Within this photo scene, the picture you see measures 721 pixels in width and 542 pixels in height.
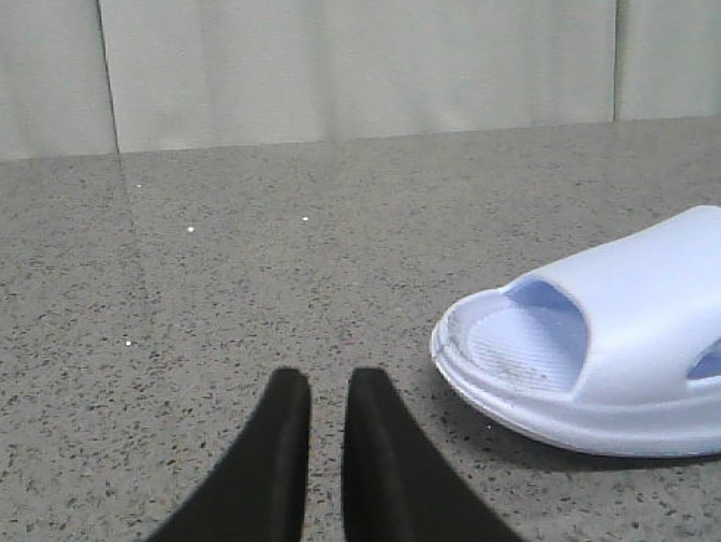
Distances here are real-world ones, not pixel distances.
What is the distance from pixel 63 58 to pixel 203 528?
1.937 ft

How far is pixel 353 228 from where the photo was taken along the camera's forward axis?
1.447ft

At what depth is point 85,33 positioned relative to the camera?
573 millimetres

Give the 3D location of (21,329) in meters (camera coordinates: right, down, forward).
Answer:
(-0.162, 0.028, 0.345)

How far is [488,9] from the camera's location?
23.69 inches

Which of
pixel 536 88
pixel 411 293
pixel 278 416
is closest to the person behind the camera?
pixel 278 416

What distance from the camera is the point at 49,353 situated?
0.325m

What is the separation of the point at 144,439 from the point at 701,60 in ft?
1.892

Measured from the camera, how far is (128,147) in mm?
615

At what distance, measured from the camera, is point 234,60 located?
0.593m

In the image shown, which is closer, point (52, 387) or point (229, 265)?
point (52, 387)

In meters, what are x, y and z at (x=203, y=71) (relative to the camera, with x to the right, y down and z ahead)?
(-0.132, -0.167, 0.592)

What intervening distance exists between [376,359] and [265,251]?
13.1 centimetres

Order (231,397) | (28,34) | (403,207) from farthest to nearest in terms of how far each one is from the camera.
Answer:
(28,34)
(403,207)
(231,397)

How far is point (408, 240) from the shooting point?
16.61 inches

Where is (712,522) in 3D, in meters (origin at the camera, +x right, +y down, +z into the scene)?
(0.103, 0.073, 0.226)

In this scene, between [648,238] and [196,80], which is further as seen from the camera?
[196,80]

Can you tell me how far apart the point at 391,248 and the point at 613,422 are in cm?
19.4

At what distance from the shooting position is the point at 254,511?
2.97 inches

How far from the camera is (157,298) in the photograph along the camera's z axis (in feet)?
1.206

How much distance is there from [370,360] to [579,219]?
0.196 meters

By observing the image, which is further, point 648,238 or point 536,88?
point 536,88

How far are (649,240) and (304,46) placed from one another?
393 mm
